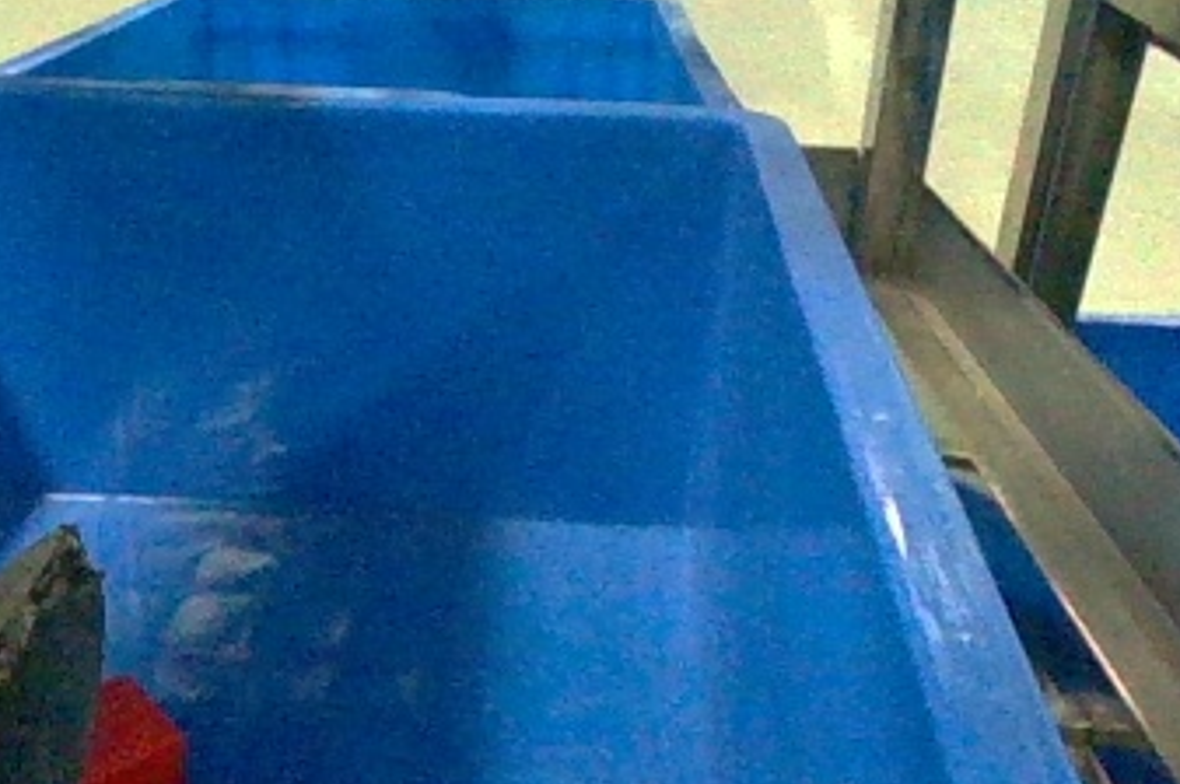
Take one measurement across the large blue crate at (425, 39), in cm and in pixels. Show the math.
Physical size ≈ 33.3 cm
Edges: (94, 25), (706, 52)
Size in the image = √((706 − 94)² + (52 − 25)²) = 613 px
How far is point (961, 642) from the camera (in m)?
0.21
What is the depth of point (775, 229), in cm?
39.9
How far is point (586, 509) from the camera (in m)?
0.56
